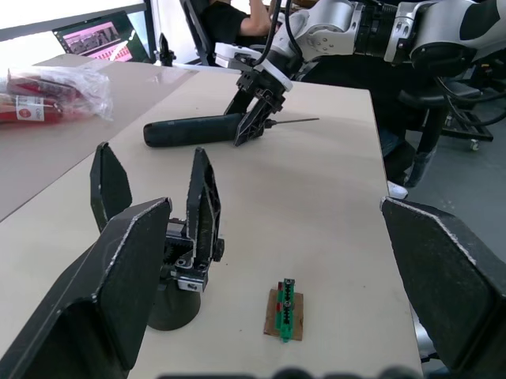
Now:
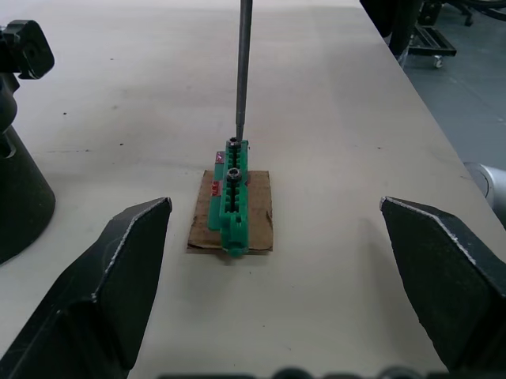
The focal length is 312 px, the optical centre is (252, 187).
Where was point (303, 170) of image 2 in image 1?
[322, 295]
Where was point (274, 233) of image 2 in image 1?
[303, 331]
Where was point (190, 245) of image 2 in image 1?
[265, 332]
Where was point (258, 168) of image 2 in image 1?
[298, 291]
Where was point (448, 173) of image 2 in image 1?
[400, 309]
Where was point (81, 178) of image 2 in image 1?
[209, 284]
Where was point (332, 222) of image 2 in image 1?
[332, 330]
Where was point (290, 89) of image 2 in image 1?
[322, 233]
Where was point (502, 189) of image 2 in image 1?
hidden
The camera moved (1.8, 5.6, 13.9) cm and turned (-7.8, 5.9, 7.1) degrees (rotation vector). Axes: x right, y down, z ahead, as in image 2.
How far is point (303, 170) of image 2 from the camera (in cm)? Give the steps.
In image 1: (322, 295)
Lens distortion: small
Corrected for the turn = (322, 295) rotated by (7.8, -5.9, -7.1) degrees = (297, 241)
Disparity in y = 241 − 170 = 71 px
Pixels from centre = 241 − 187 = 54 px
Depth = (focal length × move down − pixels from centre × move ahead) ÷ disparity = (312 × 5.6 − 54 × 13.9) ÷ 71 = (1747.2 − 750.6) ÷ 71 = 996.6 ÷ 71 = 14.0 cm
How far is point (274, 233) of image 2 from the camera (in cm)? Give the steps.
In image 1: (303, 331)
Lens distortion: small
Corrected for the turn = (303, 331) rotated by (7.8, -5.9, -7.1) degrees = (283, 276)
Disparity in y = 276 − 233 = 43 px
Pixels from centre = 276 − 187 = 89 px
Depth = (focal length × move down − pixels from centre × move ahead) ÷ disparity = (312 × 5.6 − 89 × 13.9) ÷ 43 = (1747.2 − 1237.1) ÷ 43 = 510.1 ÷ 43 = 11.9 cm
